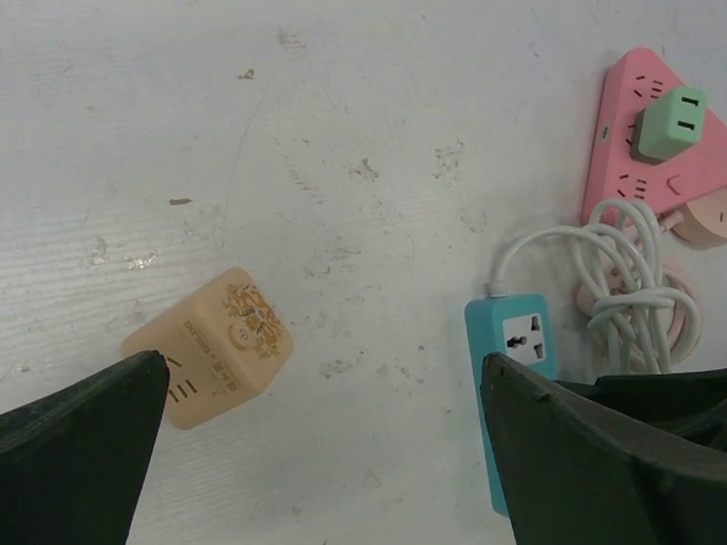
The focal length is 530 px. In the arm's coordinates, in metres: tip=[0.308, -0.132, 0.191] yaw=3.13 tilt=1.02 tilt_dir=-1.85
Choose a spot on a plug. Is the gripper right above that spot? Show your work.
Plug: pixel (221, 338)
Where the gripper would land: (240, 353)
Offset right in the image ~ -0.009 m
Offset up in the image ~ 0.007 m
Image right, in the arm's axes = (cos(yaw), sin(yaw)) = (cos(3.13), sin(3.13)) = (-1.000, 0.012)
Image up, in the arm's axes = (-sin(yaw), cos(yaw)) = (-0.012, -1.000)
Move = offset right * image right + offset up * image up = -0.009 * (-1.000, 0.012) + 0.007 * (-0.012, -1.000) = (0.009, -0.007) m
Goal = tip + move = (0.308, -0.132) + (0.009, -0.007) = (0.317, -0.139) m
Length of the move = sqrt(0.009**2 + (-0.007)**2) = 0.011 m
Lined up (within 0.02 m)? 0.011 < 0.02, so yes
